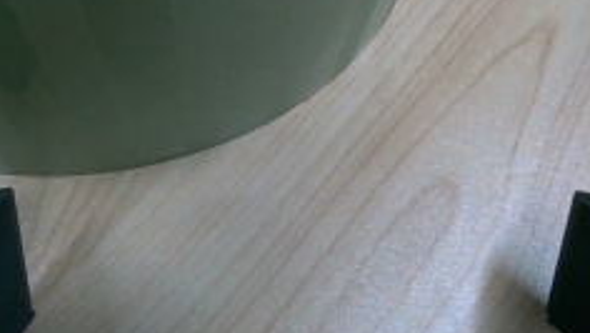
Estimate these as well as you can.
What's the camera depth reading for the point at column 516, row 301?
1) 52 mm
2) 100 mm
2) 100 mm

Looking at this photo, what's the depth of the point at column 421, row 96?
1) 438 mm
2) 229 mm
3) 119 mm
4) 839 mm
3) 119 mm

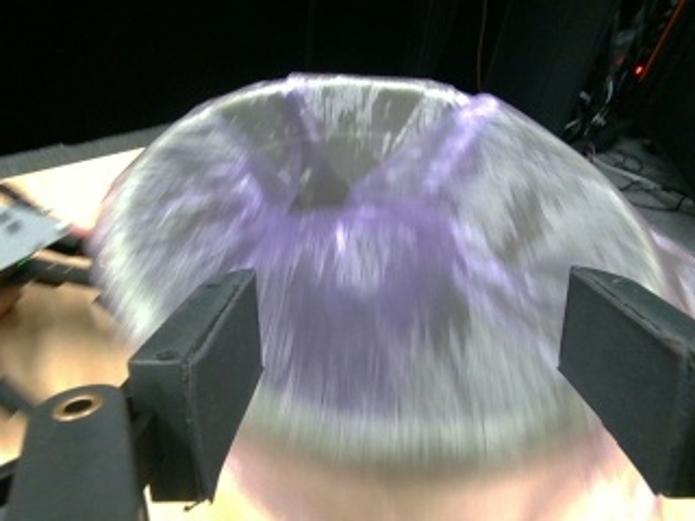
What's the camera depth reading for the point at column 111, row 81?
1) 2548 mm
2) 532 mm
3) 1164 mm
3) 1164 mm

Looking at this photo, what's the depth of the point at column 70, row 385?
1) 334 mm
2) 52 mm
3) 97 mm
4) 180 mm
1) 334 mm

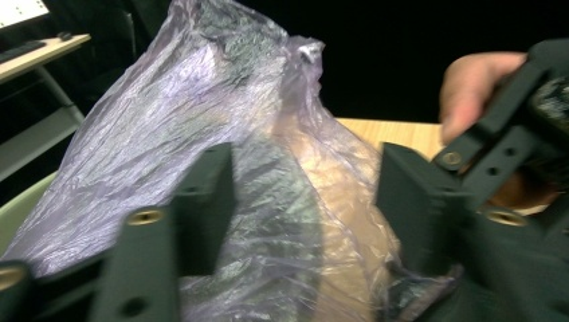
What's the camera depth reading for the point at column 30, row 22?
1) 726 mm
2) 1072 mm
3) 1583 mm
3) 1583 mm

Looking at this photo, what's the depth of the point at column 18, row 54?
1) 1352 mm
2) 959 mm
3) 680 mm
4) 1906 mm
1) 1352 mm

